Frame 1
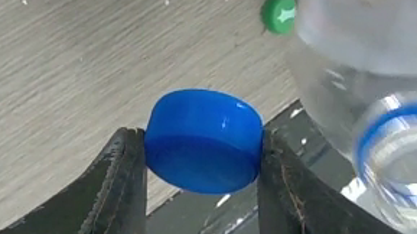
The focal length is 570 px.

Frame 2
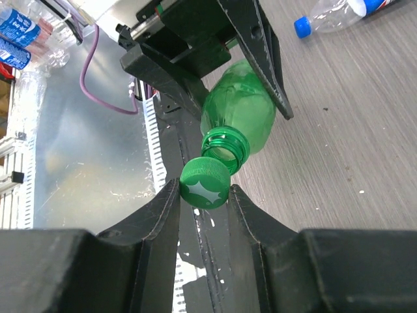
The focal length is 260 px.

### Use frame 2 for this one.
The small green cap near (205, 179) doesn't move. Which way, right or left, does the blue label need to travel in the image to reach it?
right

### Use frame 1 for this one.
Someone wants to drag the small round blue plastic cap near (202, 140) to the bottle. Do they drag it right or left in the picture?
right

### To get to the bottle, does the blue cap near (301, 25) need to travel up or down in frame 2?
down

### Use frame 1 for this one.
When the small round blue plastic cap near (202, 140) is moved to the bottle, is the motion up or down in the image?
up

